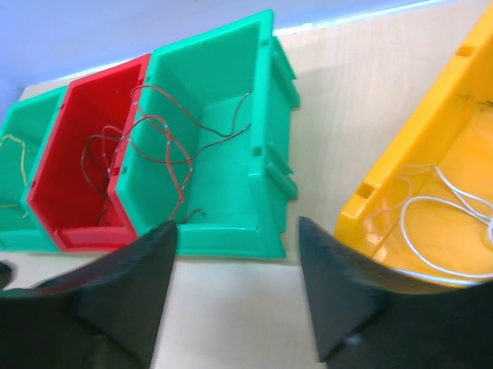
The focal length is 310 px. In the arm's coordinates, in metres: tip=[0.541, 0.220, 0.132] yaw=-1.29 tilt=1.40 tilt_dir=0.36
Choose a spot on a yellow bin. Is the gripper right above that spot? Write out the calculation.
Yellow bin: at (447, 134)
Going straight down, the gripper lands at: (285, 260)
Error right in the picture ≈ 0.113 m
Error up in the picture ≈ 0.060 m
Picture right, in the arm's axes = (cos(yaw), sin(yaw)) = (cos(-1.29), sin(-1.29)) = (0.277, -0.961)
Picture up, in the arm's axes = (-sin(yaw), cos(yaw)) = (0.961, 0.277)
Move = error right * picture right + error up * picture up = 0.113 * (0.277, -0.961) + 0.060 * (0.961, 0.277) = (0.089, -0.092) m
New position = tip + move = (0.541, 0.220) + (0.089, -0.092) = (0.630, 0.128) m
Length of the move = sqrt(0.089^2 + (-0.092)^2) = 0.128 m
Lined up (within 0.02 m)? 0.128 >= 0.02, so no
